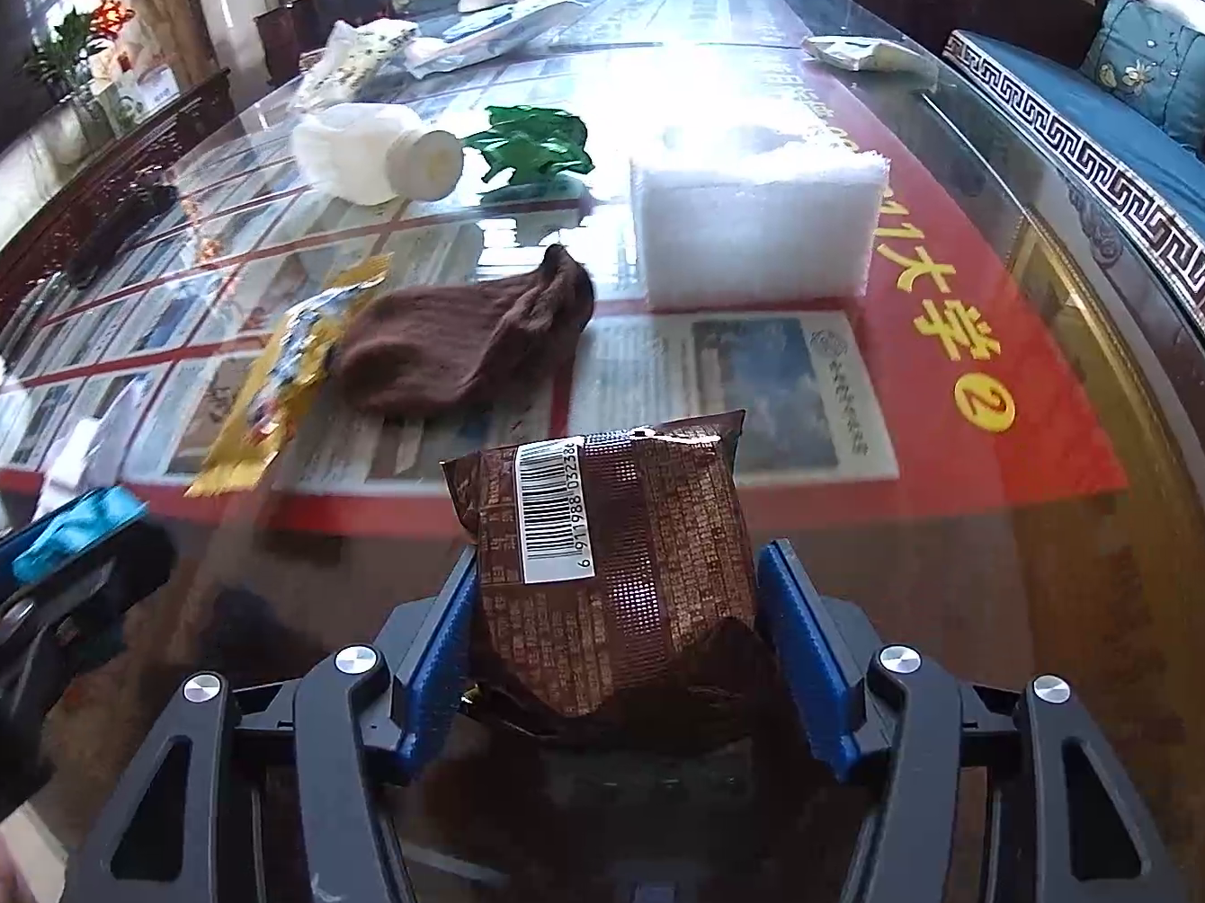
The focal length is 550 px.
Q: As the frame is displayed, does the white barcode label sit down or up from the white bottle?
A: down
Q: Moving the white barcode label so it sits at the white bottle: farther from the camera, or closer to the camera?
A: farther
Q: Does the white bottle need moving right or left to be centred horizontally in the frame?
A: right
